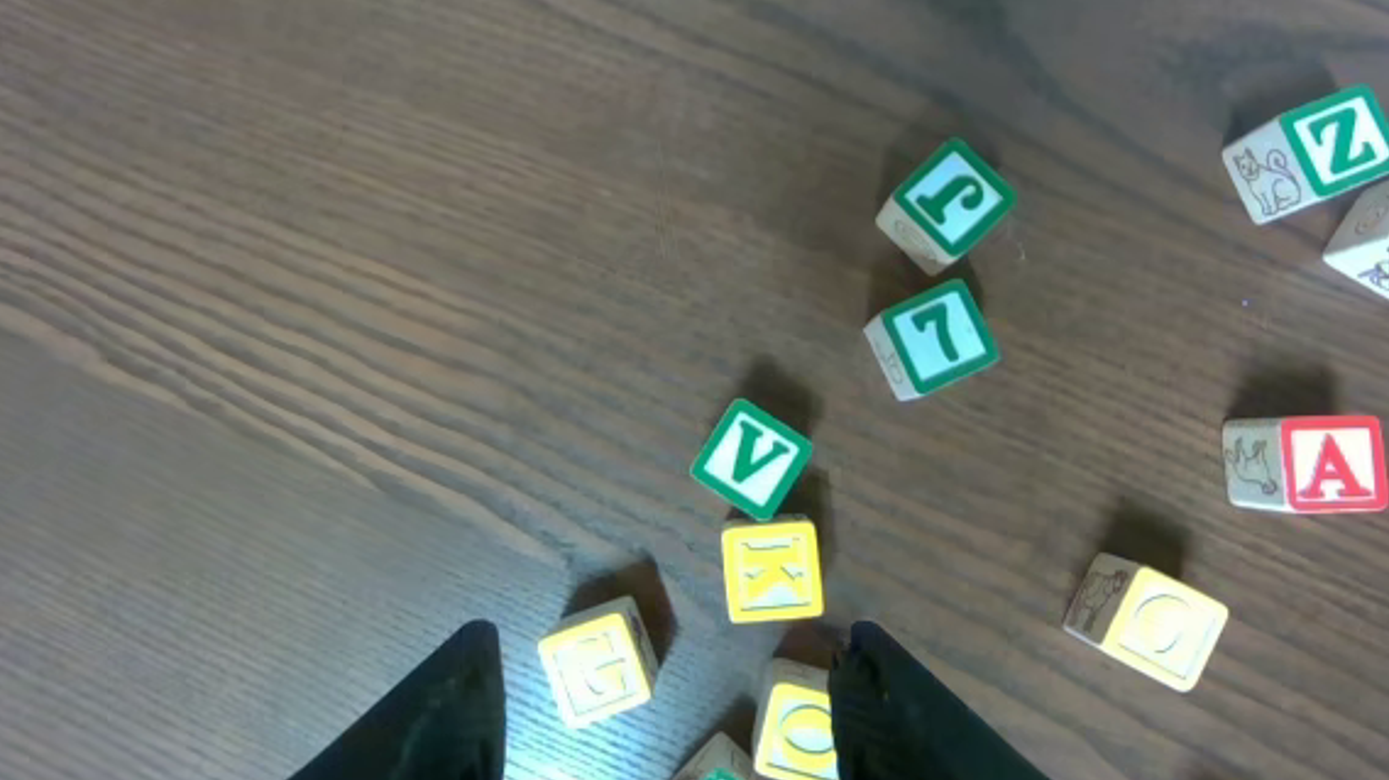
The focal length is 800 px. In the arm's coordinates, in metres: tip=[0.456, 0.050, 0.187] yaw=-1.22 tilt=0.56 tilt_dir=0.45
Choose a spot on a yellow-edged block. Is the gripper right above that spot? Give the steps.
Yellow-edged block: pixel (597, 656)
Going straight down, the gripper lands at: (691, 535)
Offset right in the image ~ -0.030 m
Offset up in the image ~ -0.037 m
Image right, in the arm's axes = (cos(yaw), sin(yaw)) = (cos(-1.22), sin(-1.22)) = (0.344, -0.939)
Image up, in the arm's axes = (-sin(yaw), cos(yaw)) = (0.939, 0.344)
Move = offset right * image right + offset up * image up = -0.030 * (0.344, -0.939) + (-0.037) * (0.939, 0.344) = (-0.045, 0.015) m
Goal = tip + move = (0.456, 0.050) + (-0.045, 0.015) = (0.411, 0.065) m
Length of the move = sqrt((-0.045)**2 + 0.015**2) = 0.047 m
Lined up (within 0.02 m)? 0.047 >= 0.02, so no
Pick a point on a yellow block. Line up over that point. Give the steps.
Yellow block: pixel (766, 548)
Going straight down, the gripper lands at: (691, 535)
Offset right in the image ~ 0.025 m
Offset up in the image ~ -0.002 m
Image right, in the arm's axes = (cos(yaw), sin(yaw)) = (cos(-1.22), sin(-1.22)) = (0.344, -0.939)
Image up, in the arm's axes = (-sin(yaw), cos(yaw)) = (0.939, 0.344)
Move = offset right * image right + offset up * image up = 0.025 * (0.344, -0.939) + (-0.002) * (0.939, 0.344) = (0.007, -0.024) m
Goal = tip + move = (0.456, 0.050) + (0.007, -0.024) = (0.463, 0.026) m
Length of the move = sqrt(0.007**2 + (-0.024)**2) = 0.025 m
Already lined up (within 0.02 m)? 0.025 >= 0.02, so no
